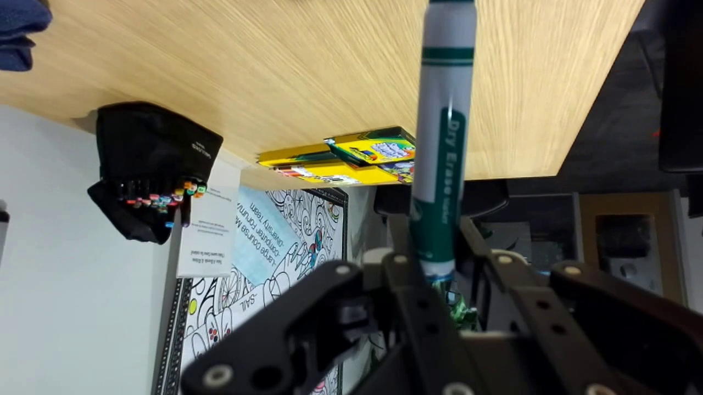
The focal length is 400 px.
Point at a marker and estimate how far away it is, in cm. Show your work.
Location: (443, 131)
Endpoints: (416, 142), (466, 146)
Size in pixels = √((466 − 416)² + (146 − 142)²) = 50 px
True size ≈ 1.7 cm
Distance = focal length × true size / size in pixels = 400 × 1.7 / 50 = 13.6 cm
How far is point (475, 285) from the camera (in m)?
0.14
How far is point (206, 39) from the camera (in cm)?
46.2
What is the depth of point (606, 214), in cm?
428.8
